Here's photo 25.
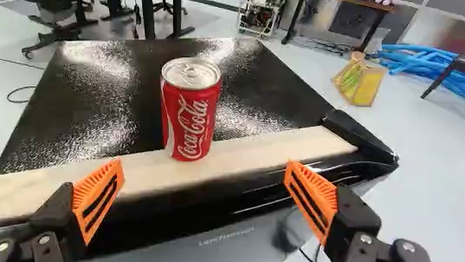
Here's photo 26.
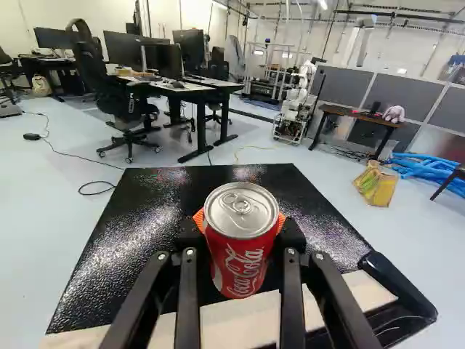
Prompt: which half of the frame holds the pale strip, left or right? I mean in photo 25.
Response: left

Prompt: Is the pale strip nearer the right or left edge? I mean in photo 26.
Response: right

